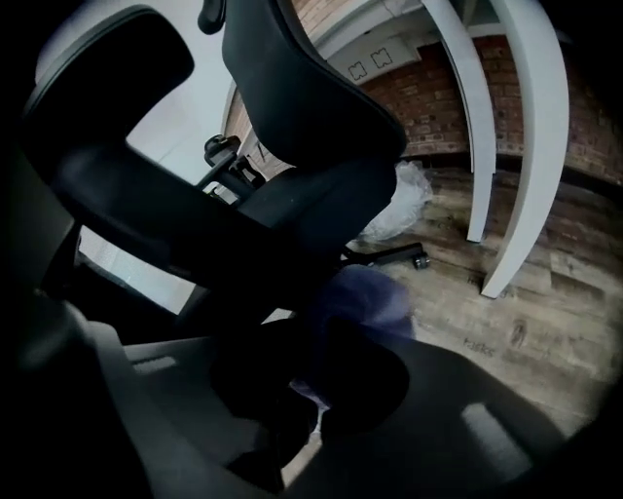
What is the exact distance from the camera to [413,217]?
19.41 inches

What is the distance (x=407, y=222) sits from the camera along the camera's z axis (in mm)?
500

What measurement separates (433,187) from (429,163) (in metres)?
0.21

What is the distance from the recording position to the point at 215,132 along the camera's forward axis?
5.884ft

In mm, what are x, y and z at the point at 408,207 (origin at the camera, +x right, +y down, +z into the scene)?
(353, -164, 489)

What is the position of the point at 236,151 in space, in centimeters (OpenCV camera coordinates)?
(-80.4, -101.7, 124.4)

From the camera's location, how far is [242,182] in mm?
496

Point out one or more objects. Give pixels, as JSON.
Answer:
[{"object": "blue-purple cloth", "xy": [366, 297]}, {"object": "dark bar", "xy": [195, 234]}]

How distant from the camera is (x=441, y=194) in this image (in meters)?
0.48

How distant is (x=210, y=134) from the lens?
192.5 cm

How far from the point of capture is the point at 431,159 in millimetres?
572

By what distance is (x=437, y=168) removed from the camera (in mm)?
574
